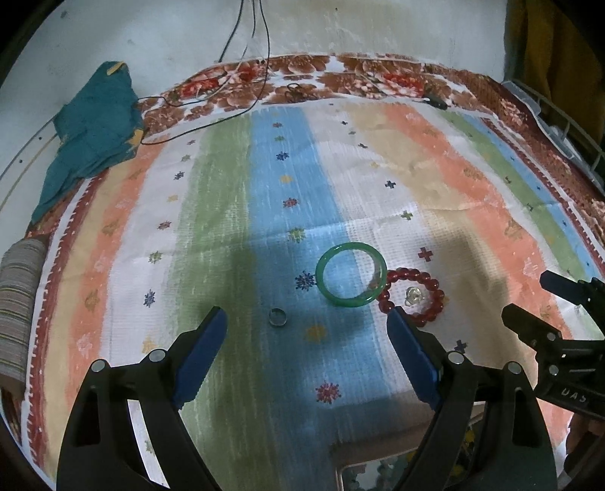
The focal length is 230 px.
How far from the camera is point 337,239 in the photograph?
26.6 centimetres

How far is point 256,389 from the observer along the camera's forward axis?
178 millimetres

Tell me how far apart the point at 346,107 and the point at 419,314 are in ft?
1.618

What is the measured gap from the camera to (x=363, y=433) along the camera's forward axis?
0.499 ft

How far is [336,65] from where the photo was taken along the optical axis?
0.588m

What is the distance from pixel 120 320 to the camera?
209 mm

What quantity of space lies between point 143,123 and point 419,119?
79.2cm

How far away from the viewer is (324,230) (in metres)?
0.275

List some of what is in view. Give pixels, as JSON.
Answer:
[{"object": "small metal ring", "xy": [278, 317]}, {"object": "green bangle", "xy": [352, 274]}, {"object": "striped roll", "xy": [17, 301]}, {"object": "wire rack", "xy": [566, 125]}, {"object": "clear jewelry box", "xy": [397, 468]}, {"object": "red bead bracelet", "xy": [414, 298]}]

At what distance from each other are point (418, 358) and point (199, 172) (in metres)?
0.402

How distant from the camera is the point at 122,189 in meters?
0.357

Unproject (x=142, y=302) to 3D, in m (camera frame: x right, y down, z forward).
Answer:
(-0.197, 0.064, 0.223)

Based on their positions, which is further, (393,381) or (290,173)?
(290,173)

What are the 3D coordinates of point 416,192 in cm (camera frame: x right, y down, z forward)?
(15.9, -8.2, 30.3)

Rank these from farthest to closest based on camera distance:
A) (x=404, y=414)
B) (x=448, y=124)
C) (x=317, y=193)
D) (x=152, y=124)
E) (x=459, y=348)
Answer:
(x=152, y=124) > (x=448, y=124) > (x=317, y=193) > (x=459, y=348) > (x=404, y=414)

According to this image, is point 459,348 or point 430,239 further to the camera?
point 430,239

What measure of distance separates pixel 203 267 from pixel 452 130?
0.599 m

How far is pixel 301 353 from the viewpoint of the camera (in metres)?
0.199
